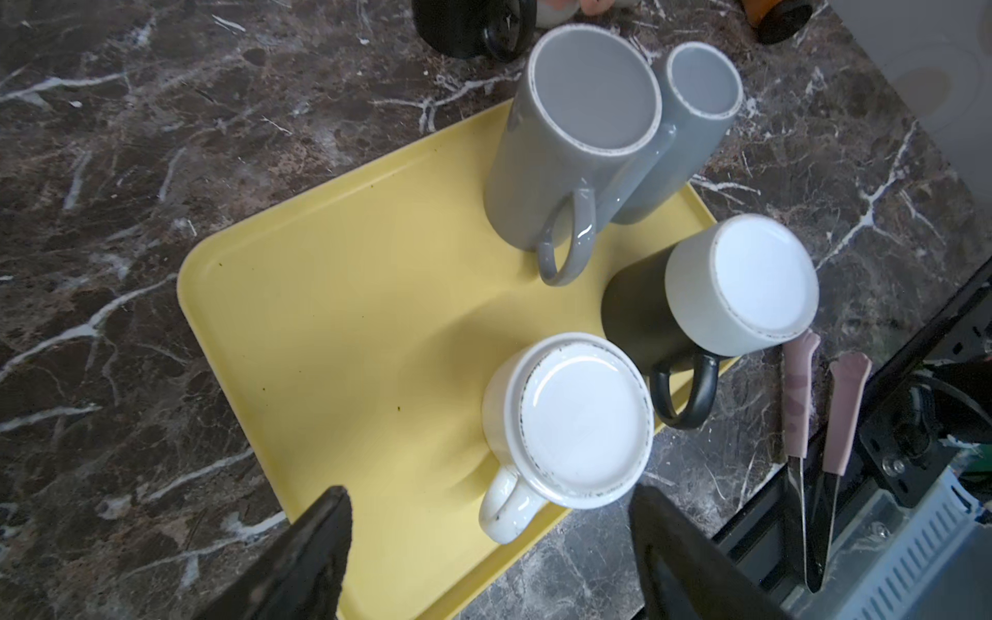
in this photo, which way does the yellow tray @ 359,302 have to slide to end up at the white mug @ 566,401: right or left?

Right.

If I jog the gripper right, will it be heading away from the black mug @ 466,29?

Yes.

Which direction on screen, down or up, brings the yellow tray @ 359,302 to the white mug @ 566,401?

Down.

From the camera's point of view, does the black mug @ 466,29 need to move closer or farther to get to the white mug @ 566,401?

Closer.

